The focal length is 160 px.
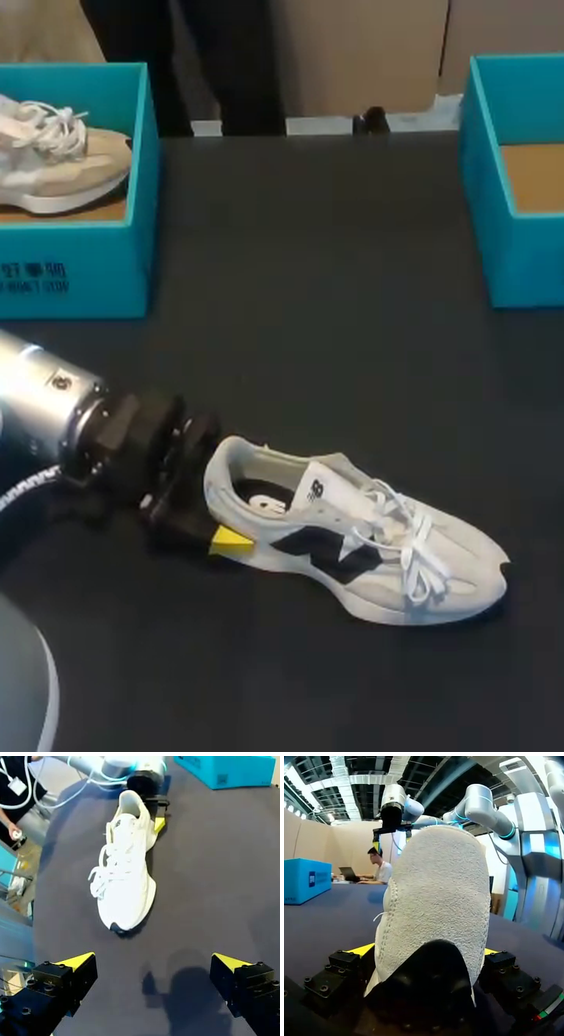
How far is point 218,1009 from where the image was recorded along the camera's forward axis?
0.199 m

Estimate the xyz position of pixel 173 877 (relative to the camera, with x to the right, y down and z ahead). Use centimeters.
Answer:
(6.8, -3.7, 31.9)

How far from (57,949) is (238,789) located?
727 mm

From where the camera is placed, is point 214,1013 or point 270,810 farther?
point 270,810

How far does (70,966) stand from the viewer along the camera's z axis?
8.7cm

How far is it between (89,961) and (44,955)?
326 millimetres

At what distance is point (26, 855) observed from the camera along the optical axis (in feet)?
6.689

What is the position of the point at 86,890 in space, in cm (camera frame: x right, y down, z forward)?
(-12.7, -1.5, 36.7)

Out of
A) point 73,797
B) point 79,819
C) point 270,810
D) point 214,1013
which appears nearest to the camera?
point 214,1013

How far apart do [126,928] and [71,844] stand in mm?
357

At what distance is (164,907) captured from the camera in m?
0.299

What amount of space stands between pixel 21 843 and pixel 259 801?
3.301m

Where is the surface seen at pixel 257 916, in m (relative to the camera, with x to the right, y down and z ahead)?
(0.218, 0.038, 0.240)

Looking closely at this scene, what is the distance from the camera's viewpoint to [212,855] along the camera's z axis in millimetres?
313

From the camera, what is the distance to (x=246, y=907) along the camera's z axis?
25.3 centimetres

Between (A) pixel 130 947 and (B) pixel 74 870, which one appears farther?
(B) pixel 74 870

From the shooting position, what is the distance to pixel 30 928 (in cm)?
64.9

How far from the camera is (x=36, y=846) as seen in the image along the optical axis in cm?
203.4

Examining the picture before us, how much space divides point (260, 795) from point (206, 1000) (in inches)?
24.60

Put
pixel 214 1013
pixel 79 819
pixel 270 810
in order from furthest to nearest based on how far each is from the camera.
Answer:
pixel 79 819
pixel 270 810
pixel 214 1013

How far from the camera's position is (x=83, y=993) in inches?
3.40

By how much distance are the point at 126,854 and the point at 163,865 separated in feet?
0.316

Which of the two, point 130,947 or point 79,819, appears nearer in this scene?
point 130,947
